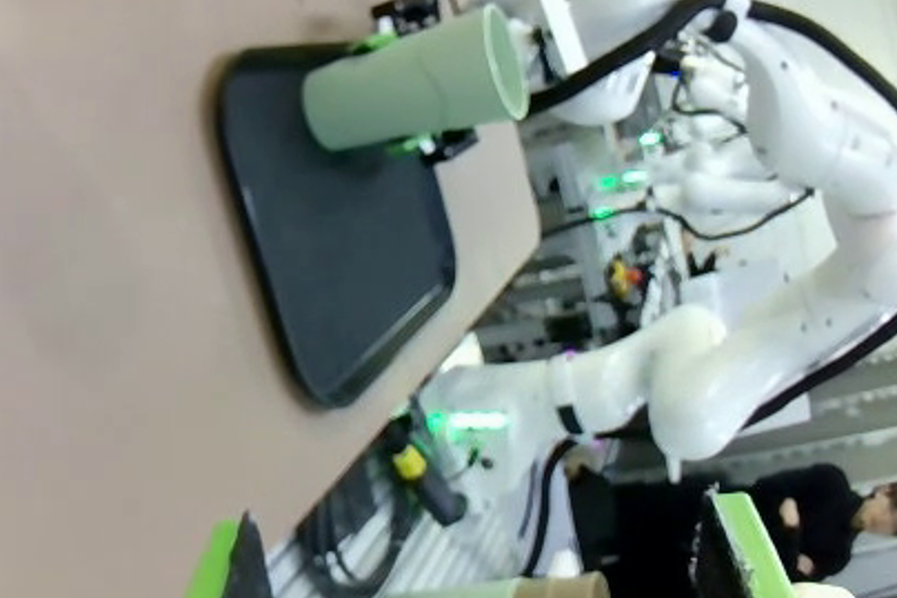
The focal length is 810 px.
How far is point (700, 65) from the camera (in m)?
2.303
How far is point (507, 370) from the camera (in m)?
1.111
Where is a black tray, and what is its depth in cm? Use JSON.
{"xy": [347, 232], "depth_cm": 65.1}
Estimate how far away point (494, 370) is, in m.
1.124
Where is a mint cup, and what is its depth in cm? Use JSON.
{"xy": [451, 76], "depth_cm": 56.3}
